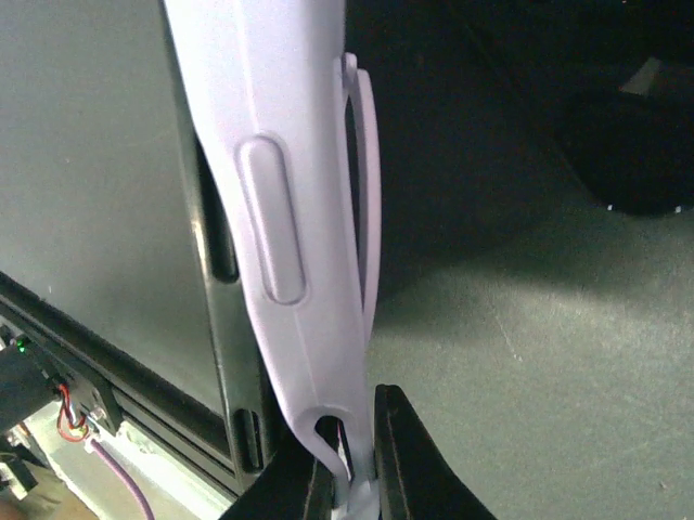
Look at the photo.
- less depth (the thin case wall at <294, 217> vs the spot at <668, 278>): thin case wall at <294, 217>
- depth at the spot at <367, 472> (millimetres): 66
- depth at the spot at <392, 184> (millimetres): 110
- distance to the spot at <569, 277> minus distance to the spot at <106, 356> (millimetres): -223
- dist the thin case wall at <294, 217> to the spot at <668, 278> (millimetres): 83
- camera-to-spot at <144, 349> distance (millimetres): 260
